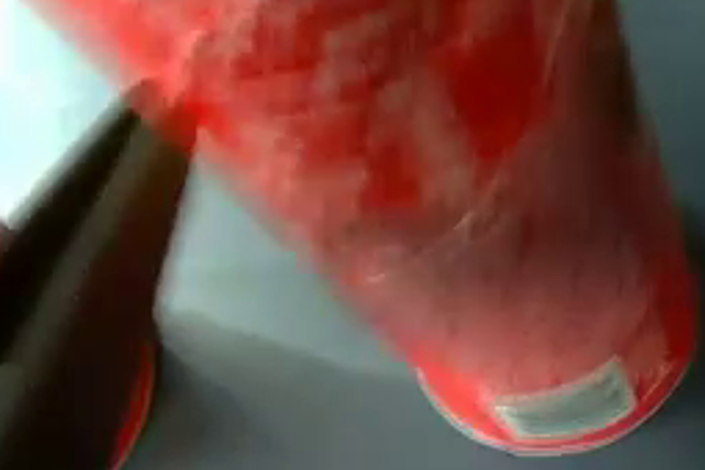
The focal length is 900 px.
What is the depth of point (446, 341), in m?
0.137
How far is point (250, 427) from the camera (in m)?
0.213
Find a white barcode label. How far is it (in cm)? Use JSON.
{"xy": [568, 410], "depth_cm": 16.2}
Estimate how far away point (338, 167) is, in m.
0.099
